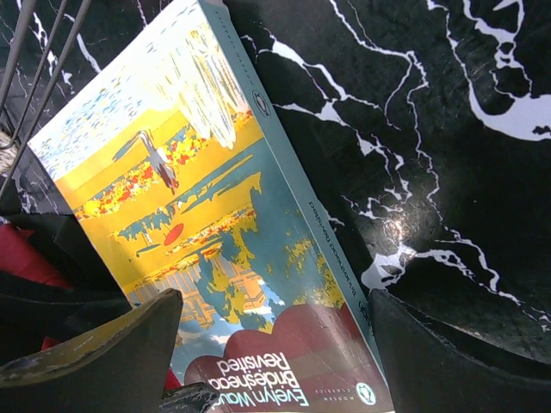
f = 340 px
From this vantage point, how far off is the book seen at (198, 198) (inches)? Approximately 6.1 in.
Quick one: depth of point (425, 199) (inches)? It's 5.1 in away.
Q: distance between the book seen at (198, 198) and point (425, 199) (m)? Somewhere around 0.097 m.
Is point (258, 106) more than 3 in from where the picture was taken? Yep.
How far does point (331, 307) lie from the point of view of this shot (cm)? It's roughly 14.3 cm from the lens.
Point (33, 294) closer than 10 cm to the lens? Nope.
